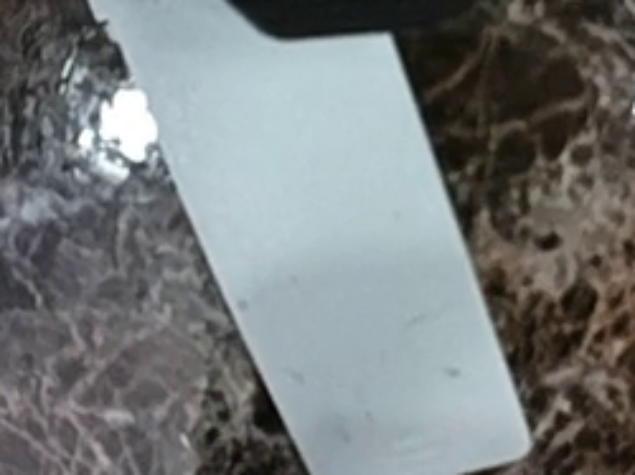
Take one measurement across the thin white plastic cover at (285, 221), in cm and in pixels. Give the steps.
Real span ≈ 2.4 cm
Edge pixels: (206, 258), (430, 155)
Apparent span = √((430 - 206)² + (258 - 155)²) = 247 px
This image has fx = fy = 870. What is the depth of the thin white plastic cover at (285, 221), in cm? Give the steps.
Distance = focal length × real span / apparent span = 870 × 2.4 / 247 = 8.5 cm
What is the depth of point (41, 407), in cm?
9.3
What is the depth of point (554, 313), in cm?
8.6
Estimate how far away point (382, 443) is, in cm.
8.9
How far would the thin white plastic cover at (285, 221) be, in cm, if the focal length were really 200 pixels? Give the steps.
Distance = focal length × real span / apparent span = 200 × 2.4 / 247 = 1.9 cm
